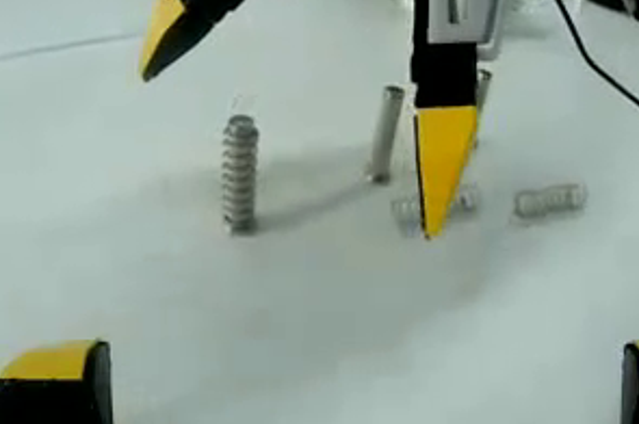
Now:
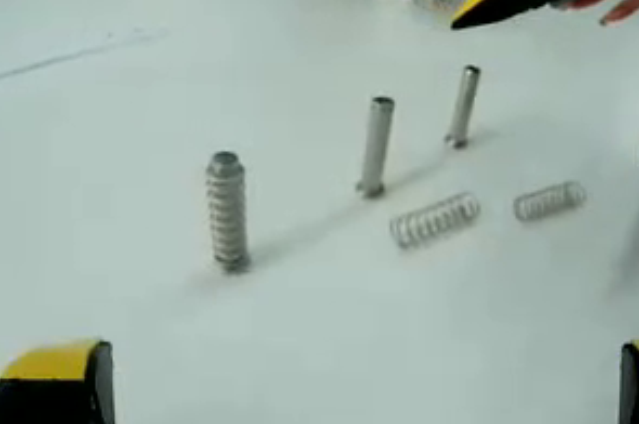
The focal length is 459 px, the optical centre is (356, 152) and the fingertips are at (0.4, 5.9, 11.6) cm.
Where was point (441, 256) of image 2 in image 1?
[444, 243]
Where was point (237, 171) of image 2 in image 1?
[252, 135]
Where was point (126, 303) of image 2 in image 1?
[132, 270]
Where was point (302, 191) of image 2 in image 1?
[311, 168]
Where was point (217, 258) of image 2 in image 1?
[226, 218]
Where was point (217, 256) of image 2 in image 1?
[226, 216]
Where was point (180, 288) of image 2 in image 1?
[187, 250]
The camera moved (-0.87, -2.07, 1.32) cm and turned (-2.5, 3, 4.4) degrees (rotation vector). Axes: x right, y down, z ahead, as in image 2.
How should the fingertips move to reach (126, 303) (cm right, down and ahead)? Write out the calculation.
In image 1: (132, 270)
Lens distortion: too large to triangulate
Depth ≈ 17.6 cm
Right of the camera ≈ -10.1 cm
Down from the camera ≈ 6.7 cm
From the fingertips = (right, down, depth) - fingertips = (-10.1, 6.7, 17.6) - (0.4, 5.9, 11.6) = (-10.5, 0.8, 6.0) cm
Between the fingers? no
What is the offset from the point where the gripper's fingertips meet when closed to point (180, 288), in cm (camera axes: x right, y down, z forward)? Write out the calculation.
In image 1: (187, 250)
Lens distortion: too large to triangulate
Depth ≈ 18.9 cm
Right of the camera ≈ -7.9 cm
Down from the camera ≈ 6.1 cm
From the fingertips = (right, down, depth) - fingertips = (-7.9, 6.1, 18.9) - (0.4, 5.9, 11.6) = (-8.3, 0.2, 7.3) cm
Between the fingers? no
